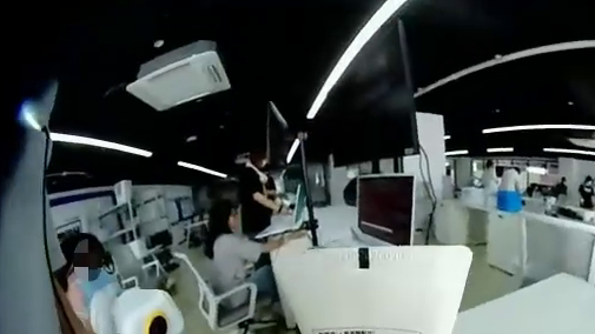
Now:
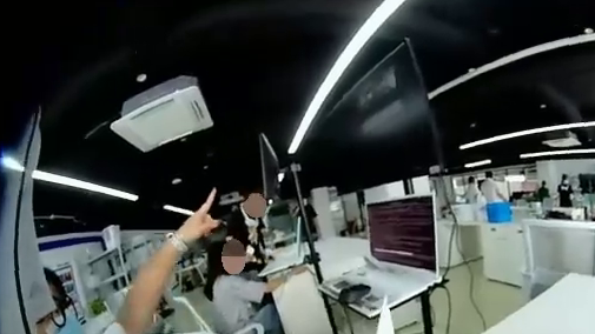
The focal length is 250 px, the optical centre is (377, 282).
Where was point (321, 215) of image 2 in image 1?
[333, 182]
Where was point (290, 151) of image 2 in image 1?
[309, 116]
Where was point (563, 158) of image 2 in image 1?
[587, 159]
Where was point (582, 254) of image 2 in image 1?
[579, 256]
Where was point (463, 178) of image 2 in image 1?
[483, 162]
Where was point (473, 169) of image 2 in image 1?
[494, 155]
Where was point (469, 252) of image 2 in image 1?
[475, 235]
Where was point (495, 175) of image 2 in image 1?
[516, 164]
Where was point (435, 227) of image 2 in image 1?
[415, 207]
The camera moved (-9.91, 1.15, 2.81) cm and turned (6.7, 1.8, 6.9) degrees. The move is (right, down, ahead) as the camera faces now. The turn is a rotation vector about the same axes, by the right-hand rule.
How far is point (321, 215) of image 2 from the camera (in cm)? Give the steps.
Match in image 1: (333, 182)
Lens distortion: too large to triangulate
Depth ~ 465.0 cm
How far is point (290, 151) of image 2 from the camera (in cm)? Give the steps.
Match in image 1: (309, 116)
Lens distortion: too large to triangulate
Depth ~ 380.5 cm
